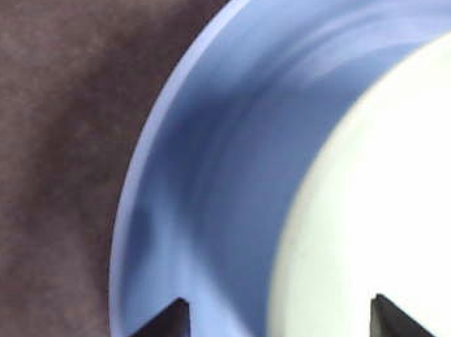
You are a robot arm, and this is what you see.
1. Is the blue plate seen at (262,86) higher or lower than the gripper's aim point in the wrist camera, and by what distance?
36 millimeters up
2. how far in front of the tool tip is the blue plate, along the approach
55 millimeters
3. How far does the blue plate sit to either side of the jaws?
6 millimeters left
